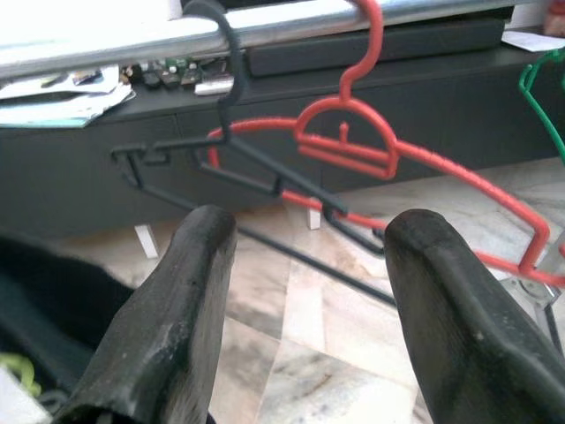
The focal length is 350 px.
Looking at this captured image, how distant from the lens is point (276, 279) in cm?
107.7

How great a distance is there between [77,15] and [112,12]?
98mm

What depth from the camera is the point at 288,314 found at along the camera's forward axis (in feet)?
3.223

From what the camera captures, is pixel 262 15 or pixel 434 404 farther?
pixel 262 15

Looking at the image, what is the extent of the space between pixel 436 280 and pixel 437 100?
101.1 cm

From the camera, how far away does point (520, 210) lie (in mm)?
241

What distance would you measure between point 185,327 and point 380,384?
0.892 metres

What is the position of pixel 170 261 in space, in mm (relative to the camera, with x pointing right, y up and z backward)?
(-23, -10, -73)

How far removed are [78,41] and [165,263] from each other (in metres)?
0.155

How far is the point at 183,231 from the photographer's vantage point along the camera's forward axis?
0.087 meters

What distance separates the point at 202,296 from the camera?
0.066m

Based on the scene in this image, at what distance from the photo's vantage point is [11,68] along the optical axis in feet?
0.543

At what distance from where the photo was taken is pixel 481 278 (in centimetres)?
6.8

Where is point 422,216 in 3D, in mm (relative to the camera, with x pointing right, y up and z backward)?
(36, -1, -93)

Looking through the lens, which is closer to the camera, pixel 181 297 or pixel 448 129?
pixel 181 297

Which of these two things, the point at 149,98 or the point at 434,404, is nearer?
the point at 434,404

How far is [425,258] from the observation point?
0.078 meters

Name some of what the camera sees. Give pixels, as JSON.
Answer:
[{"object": "red hanger", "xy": [354, 142]}, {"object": "black hanger", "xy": [237, 167]}]
